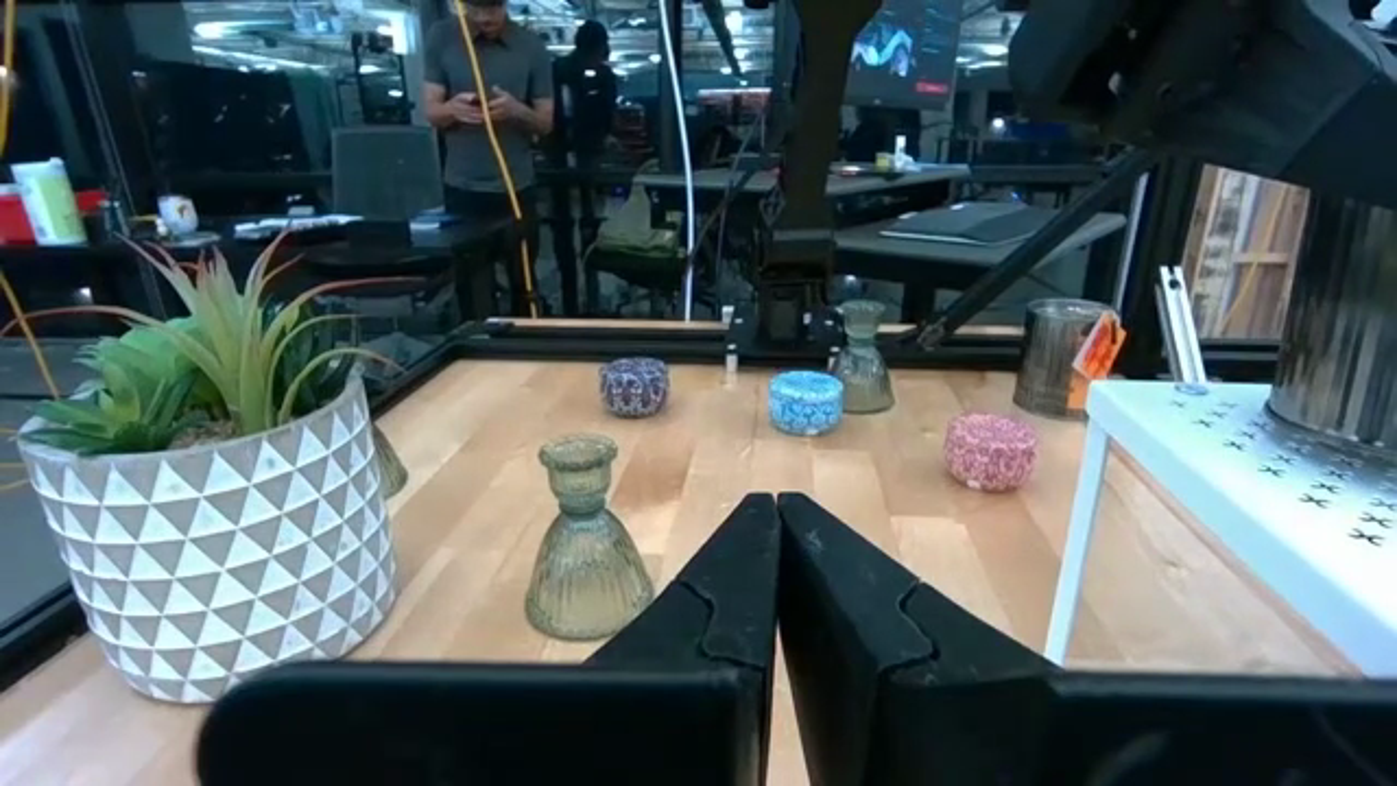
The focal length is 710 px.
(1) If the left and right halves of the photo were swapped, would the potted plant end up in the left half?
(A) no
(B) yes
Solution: A
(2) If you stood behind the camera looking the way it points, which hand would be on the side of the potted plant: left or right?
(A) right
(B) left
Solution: B
